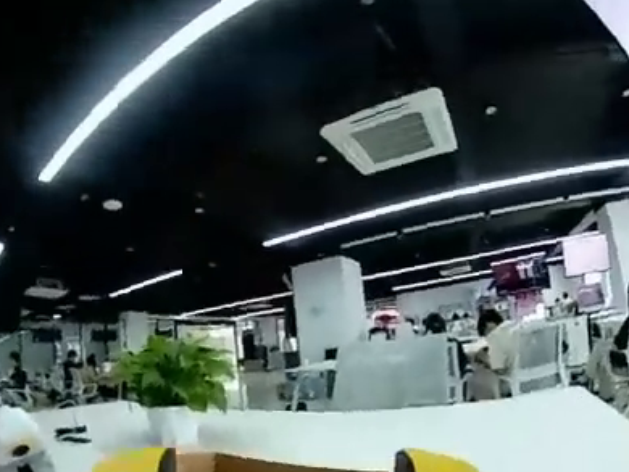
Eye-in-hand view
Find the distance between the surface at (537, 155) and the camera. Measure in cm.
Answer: 327.8 cm
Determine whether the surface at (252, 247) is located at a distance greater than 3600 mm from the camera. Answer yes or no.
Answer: yes
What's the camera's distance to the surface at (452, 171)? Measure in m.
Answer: 3.611 m
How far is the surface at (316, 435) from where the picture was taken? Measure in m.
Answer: 0.835 m
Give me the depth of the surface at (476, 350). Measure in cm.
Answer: 254.0 cm
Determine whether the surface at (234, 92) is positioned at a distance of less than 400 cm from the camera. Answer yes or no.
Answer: yes
